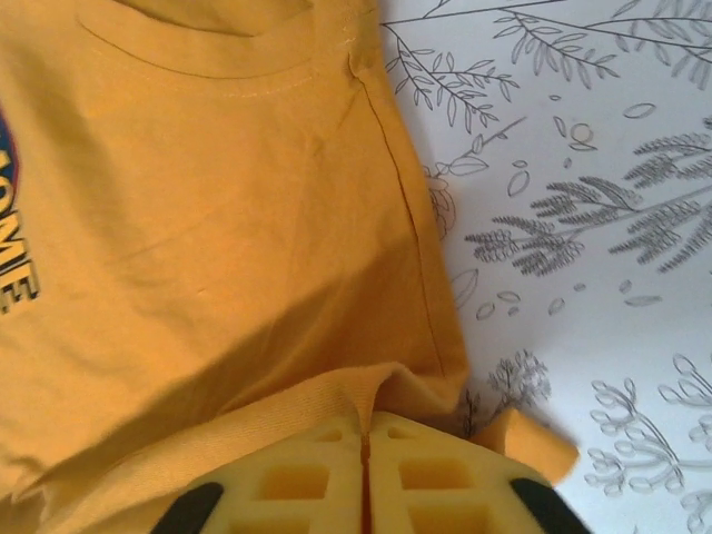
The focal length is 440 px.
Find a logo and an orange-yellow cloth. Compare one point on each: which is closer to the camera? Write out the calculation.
Logo: at (18, 275), depth ≈ 19.6 cm
Orange-yellow cloth: at (515, 436), depth ≈ 13.0 cm
Depths: 13.0 < 19.6
Closer to the camera: orange-yellow cloth
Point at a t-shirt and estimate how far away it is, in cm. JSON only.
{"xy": [224, 278], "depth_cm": 16.7}
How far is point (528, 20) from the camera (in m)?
0.137
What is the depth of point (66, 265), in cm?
18.7
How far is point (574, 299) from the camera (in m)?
0.133
